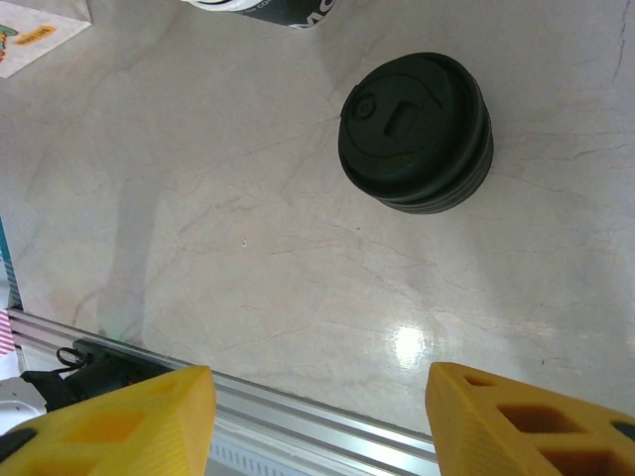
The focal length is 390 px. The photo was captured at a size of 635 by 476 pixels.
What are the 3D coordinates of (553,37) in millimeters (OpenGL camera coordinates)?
(150, 126, -241)

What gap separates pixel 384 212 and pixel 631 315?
180 millimetres

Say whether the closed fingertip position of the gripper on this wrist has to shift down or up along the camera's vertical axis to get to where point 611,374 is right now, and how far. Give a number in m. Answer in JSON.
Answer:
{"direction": "down", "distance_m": 0.059}

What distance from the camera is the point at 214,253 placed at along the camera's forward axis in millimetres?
425

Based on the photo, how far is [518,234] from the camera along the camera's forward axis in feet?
0.91

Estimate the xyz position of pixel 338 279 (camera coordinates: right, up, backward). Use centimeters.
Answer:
(2.4, -3.6, -35.6)

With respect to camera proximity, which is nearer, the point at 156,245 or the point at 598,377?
the point at 598,377

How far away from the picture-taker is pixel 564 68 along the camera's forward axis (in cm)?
24.2

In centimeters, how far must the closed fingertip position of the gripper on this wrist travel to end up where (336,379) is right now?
31.0

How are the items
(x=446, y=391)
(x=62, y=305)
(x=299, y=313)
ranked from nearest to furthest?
(x=446, y=391) < (x=299, y=313) < (x=62, y=305)

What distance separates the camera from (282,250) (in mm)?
380

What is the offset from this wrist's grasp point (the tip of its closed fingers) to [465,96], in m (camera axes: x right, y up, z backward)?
(0.079, 0.110, -0.112)

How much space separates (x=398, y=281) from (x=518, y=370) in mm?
113

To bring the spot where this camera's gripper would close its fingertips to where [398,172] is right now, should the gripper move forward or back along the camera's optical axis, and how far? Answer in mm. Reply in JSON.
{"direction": "forward", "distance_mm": 120}

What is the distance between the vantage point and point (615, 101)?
23.4 cm

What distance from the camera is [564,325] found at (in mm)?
275

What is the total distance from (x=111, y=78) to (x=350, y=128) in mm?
344

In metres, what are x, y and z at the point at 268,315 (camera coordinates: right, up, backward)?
(-0.047, -0.080, -0.408)

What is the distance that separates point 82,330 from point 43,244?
147 mm

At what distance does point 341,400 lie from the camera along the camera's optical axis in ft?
1.27

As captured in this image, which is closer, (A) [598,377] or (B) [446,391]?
(B) [446,391]

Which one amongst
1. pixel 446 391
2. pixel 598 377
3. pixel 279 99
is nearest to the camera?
pixel 446 391

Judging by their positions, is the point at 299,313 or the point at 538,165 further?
the point at 299,313

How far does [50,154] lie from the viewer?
21.01 inches

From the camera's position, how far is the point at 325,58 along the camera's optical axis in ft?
1.03

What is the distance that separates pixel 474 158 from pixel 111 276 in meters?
0.49

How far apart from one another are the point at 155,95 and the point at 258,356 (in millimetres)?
303
